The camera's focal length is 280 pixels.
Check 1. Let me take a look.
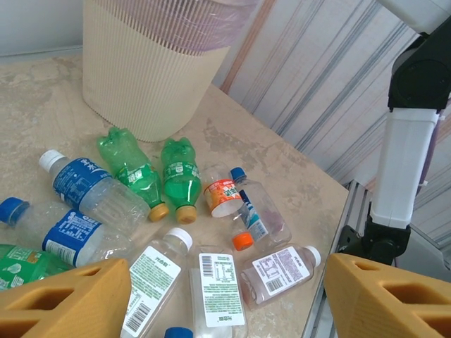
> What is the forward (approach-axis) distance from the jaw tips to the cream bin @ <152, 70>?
0.373 m
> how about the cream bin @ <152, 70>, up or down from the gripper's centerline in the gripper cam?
up
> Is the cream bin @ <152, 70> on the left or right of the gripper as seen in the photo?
left
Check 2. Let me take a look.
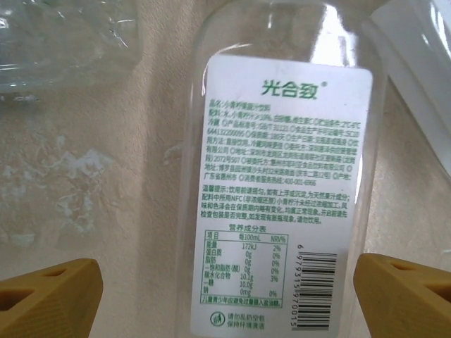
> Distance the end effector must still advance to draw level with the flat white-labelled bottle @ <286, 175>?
0.010 m
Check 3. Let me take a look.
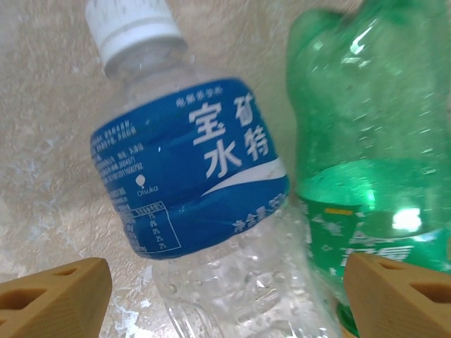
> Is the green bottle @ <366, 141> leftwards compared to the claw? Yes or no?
no
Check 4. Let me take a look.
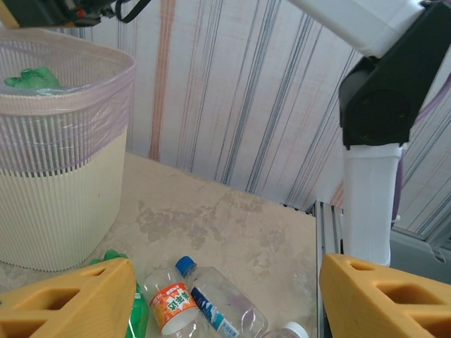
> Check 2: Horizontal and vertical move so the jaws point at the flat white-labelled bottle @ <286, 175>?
right by 0.020 m, up by 0.030 m
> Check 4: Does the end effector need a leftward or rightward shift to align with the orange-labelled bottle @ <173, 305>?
left
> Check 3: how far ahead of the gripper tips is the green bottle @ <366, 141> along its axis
0.023 m
